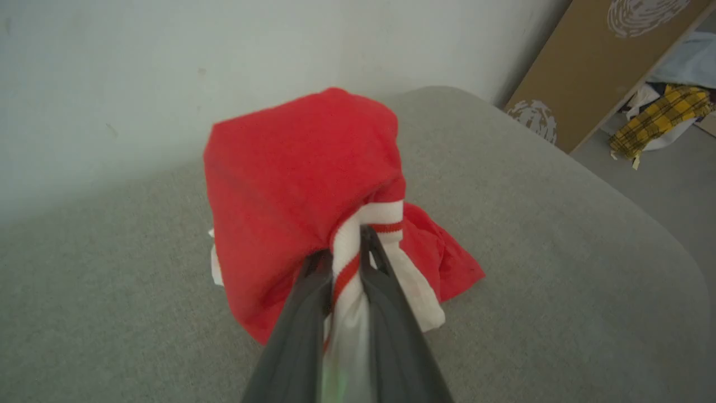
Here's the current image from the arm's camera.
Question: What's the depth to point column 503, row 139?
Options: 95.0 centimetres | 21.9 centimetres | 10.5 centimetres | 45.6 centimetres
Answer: 45.6 centimetres

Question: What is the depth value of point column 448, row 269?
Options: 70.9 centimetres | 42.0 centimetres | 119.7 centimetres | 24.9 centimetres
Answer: 24.9 centimetres

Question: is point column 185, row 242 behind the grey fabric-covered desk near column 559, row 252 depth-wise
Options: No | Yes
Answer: No

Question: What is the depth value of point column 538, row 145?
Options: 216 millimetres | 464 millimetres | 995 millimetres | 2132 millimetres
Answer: 464 millimetres

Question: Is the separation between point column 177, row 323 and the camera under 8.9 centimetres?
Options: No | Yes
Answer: No

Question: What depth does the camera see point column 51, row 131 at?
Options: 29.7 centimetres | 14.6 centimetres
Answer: 29.7 centimetres

